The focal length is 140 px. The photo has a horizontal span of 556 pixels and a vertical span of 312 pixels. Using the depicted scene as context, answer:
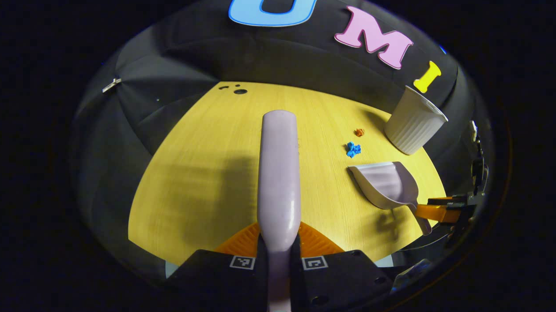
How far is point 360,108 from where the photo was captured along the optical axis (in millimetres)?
585

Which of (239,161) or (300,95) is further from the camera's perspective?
(300,95)

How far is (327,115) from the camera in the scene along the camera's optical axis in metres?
0.469

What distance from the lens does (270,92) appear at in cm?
53.0

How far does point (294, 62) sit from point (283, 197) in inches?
23.01

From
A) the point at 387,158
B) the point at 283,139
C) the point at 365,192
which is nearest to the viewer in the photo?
the point at 283,139

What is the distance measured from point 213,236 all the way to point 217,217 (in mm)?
40

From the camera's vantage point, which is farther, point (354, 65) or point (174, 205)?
point (354, 65)

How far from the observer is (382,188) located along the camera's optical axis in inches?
11.22

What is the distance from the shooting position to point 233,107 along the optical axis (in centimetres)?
42.6

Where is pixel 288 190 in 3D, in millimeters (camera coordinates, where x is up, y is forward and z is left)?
(-31, 111, -9)

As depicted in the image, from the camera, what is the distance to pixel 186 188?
22.5 cm

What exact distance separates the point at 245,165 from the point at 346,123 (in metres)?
0.394

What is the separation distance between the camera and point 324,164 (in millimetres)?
315

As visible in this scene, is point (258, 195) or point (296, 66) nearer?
point (258, 195)

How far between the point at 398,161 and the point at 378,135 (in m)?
0.152

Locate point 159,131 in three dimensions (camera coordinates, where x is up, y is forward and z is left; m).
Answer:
(0.115, 0.400, 0.464)

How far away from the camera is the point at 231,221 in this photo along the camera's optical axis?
0.203 meters

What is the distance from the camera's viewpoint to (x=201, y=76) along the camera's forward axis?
486 mm

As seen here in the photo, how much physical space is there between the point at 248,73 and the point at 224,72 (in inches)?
4.55

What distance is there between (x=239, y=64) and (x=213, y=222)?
2.089 ft

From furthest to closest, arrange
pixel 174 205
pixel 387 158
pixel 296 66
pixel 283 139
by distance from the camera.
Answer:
pixel 296 66 → pixel 387 158 → pixel 174 205 → pixel 283 139

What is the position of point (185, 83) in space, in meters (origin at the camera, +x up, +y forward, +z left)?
(0.379, 0.456, 0.416)
